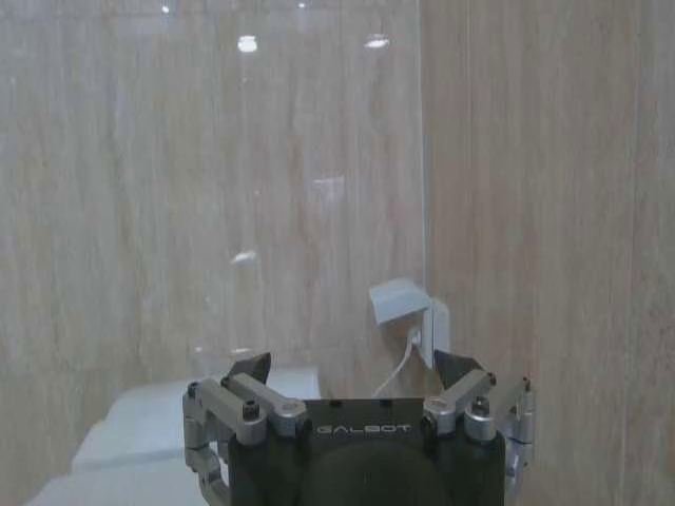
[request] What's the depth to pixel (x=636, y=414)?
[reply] 285 mm
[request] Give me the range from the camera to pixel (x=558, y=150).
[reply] 366 mm
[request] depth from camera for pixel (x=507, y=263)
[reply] 467 mm
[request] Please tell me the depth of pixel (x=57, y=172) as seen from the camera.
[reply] 751 mm
